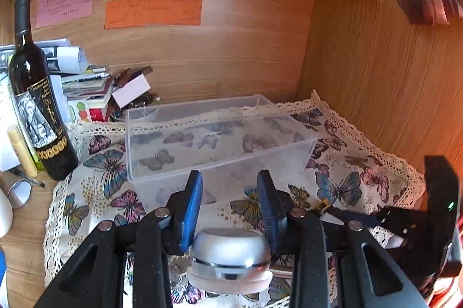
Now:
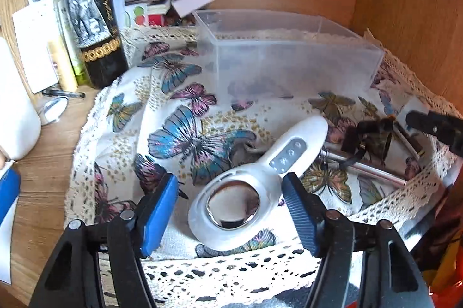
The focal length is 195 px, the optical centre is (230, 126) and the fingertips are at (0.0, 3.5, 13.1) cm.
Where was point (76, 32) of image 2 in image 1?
[28, 133]
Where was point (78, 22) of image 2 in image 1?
[28, 126]
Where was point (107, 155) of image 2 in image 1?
[68, 256]
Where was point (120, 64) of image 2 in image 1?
[70, 157]
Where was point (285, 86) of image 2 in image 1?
[210, 189]
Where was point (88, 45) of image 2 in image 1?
[39, 147]
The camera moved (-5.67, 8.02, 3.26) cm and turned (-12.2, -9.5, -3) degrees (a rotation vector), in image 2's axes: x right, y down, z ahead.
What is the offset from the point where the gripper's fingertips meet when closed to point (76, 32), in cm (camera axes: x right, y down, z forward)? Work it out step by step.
In image 1: (28, 133)
Lens distortion: too large to triangulate
Depth ≈ 17.0 cm
Right of the camera ≈ -20.2 cm
Down from the camera ≈ -12.3 cm
From the fingertips = (right, down, depth) - fingertips = (-20.2, -12.3, 17.0) - (0.0, 3.5, 13.1) = (-20.2, -15.8, 3.9) cm
Between the fingers? no
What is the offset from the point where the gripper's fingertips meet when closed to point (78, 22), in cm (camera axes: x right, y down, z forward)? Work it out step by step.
In image 1: (28, 126)
Lens distortion: too large to triangulate
Depth ≈ 16.1 cm
Right of the camera ≈ -19.2 cm
Down from the camera ≈ -13.2 cm
From the fingertips = (right, down, depth) - fingertips = (-19.2, -13.2, 16.1) - (0.0, 3.5, 13.1) = (-19.2, -16.7, 3.0) cm
Between the fingers? no
